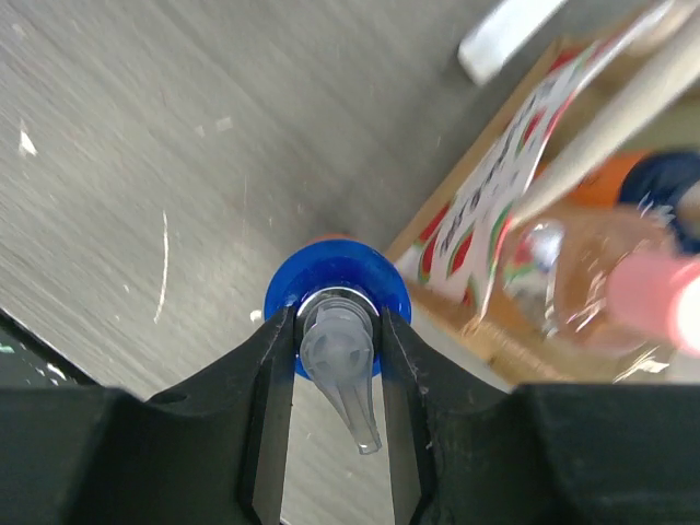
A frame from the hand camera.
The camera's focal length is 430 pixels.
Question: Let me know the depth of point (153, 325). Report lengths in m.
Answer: 0.312

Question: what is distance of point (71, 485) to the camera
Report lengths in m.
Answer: 0.034

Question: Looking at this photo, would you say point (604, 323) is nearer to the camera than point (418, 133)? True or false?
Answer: True

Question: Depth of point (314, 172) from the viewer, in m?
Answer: 0.309

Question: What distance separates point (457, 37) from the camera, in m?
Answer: 0.307

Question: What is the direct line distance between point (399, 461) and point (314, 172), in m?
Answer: 0.241

